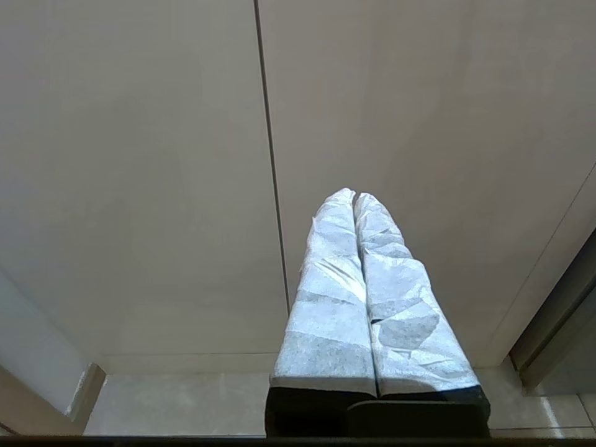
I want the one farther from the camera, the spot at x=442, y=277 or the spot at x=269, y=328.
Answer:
The spot at x=269, y=328.
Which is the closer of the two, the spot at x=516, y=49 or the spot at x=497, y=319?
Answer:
The spot at x=516, y=49.
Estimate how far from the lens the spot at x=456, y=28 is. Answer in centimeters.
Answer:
Around 43.5 centimeters.
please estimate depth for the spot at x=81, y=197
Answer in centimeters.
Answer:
Around 63.7 centimeters.
